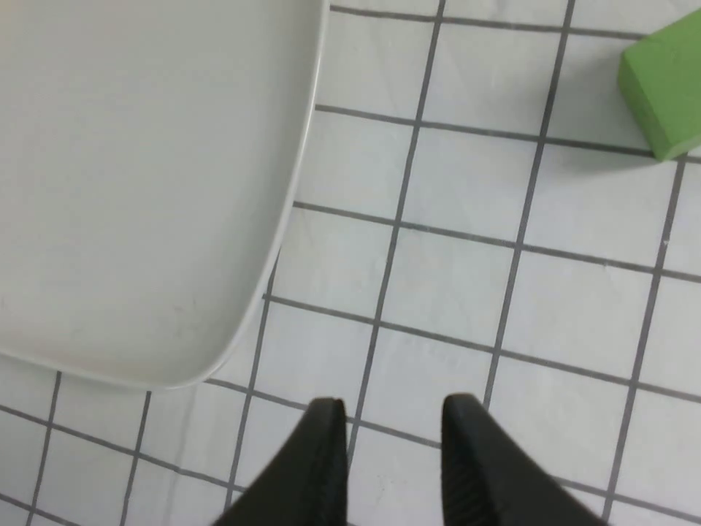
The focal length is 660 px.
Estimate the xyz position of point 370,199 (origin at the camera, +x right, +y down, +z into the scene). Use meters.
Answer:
(0.008, -0.026, 0.268)

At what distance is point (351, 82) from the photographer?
0.274 m

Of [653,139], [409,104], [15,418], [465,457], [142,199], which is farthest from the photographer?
[15,418]

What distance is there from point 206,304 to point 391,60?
126 millimetres

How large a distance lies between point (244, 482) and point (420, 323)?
4.04 inches

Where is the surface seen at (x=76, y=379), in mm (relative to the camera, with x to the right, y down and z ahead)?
(-127, 54, 310)

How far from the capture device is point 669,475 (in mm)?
229

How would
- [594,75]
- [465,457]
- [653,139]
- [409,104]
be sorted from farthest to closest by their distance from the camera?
1. [409,104]
2. [594,75]
3. [653,139]
4. [465,457]

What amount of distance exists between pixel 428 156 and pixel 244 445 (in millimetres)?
143

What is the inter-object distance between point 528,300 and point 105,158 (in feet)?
0.633

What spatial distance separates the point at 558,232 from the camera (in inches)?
9.61

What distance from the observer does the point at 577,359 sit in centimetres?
24.0

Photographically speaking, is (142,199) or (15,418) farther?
(15,418)

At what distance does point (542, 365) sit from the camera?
24.5 centimetres

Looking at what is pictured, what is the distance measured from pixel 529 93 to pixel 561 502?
7.84 inches

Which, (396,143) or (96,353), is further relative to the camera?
(96,353)

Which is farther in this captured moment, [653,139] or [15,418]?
[15,418]

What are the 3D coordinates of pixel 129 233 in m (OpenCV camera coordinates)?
(-0.097, -0.013, 0.294)

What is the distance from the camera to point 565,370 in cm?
24.2

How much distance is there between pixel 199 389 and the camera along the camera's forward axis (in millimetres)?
289

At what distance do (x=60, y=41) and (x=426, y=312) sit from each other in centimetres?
20.9

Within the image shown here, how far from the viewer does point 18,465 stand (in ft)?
1.041

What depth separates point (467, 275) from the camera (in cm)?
25.4
